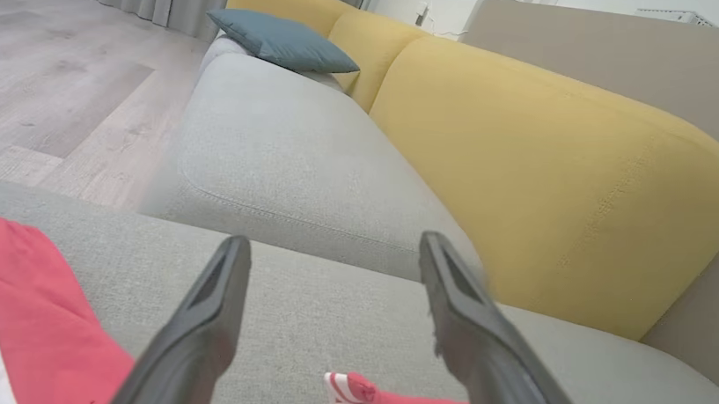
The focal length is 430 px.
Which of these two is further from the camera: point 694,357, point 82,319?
point 694,357

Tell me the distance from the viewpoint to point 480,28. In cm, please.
176.2

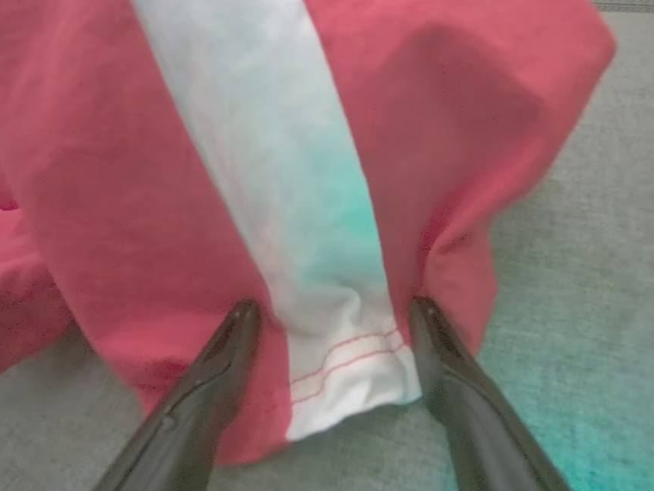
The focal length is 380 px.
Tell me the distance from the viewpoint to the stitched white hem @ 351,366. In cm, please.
8.5

